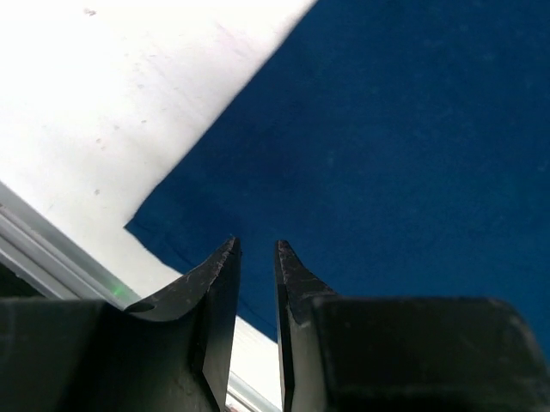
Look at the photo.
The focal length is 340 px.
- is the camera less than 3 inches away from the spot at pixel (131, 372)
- Yes.
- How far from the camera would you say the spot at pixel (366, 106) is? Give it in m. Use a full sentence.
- Looking through the camera, the spot at pixel (366, 106) is about 0.175 meters away.
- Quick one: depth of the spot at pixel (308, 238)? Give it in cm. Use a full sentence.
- The spot at pixel (308, 238) appears at a camera distance of 20.4 centimeters.
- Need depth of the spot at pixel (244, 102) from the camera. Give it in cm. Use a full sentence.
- Measured from the camera, the spot at pixel (244, 102) is 18.5 centimeters away.
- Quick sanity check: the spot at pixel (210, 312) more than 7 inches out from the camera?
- No.
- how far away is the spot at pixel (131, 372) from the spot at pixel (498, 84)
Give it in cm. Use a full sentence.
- As the crow flies, the spot at pixel (498, 84) to the spot at pixel (131, 372) is 19.3 centimeters.
